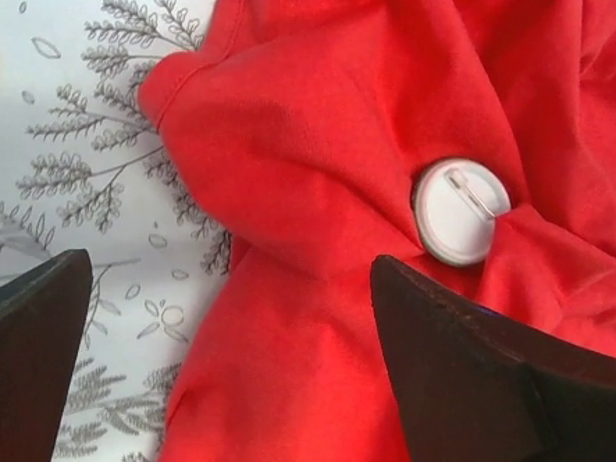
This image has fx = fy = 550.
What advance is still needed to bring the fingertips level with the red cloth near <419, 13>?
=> 8.5 cm
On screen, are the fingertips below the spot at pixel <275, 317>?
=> no
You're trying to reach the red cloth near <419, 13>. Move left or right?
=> right
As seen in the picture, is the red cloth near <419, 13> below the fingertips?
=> no
